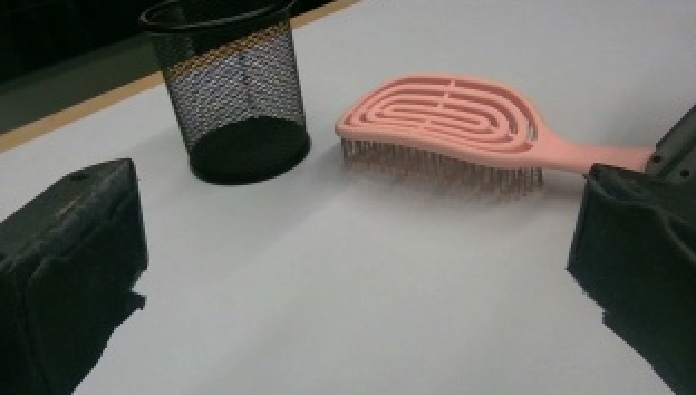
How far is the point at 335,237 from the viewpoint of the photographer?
249 mm

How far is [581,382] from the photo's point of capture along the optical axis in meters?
0.173

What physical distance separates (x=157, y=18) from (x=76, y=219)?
25.1cm

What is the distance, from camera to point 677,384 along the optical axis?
2.87 inches

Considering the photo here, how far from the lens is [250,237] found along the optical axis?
0.838ft

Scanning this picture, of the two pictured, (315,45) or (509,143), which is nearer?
(509,143)

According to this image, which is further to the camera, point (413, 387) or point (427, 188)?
point (427, 188)

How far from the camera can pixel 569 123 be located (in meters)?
0.325

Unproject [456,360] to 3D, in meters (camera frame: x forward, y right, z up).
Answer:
(0.184, 0.041, -0.062)

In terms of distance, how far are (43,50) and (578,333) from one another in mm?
1873

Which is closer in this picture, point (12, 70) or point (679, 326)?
point (679, 326)

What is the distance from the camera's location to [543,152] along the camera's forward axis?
0.813 ft

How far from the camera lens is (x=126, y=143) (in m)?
0.366

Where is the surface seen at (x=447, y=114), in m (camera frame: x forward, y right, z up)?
(0.278, 0.056, 0.047)

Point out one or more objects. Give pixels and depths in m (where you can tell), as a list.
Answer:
- mesh cup (230,79)
- hairbrush (449,121): 0.272 m

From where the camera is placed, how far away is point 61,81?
1594mm

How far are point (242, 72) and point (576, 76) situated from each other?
264 mm

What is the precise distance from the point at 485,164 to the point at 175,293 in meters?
0.166
